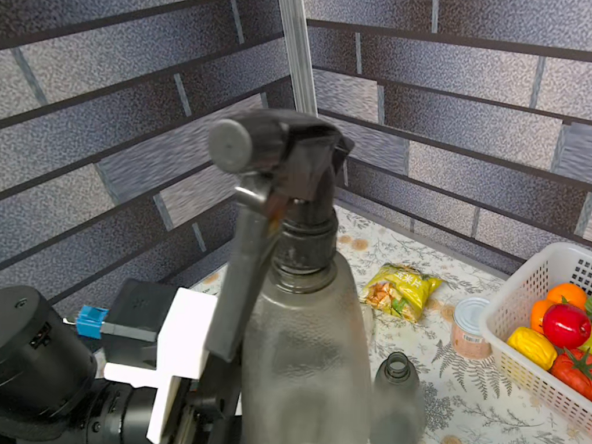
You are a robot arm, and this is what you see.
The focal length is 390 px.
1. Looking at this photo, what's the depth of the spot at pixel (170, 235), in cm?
Roughly 84.4 cm.
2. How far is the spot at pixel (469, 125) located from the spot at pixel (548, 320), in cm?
Roughly 34.5 cm.
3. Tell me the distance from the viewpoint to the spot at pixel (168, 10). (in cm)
Roughly 71.4 cm.
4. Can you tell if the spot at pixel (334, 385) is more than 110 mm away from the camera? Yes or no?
Yes.
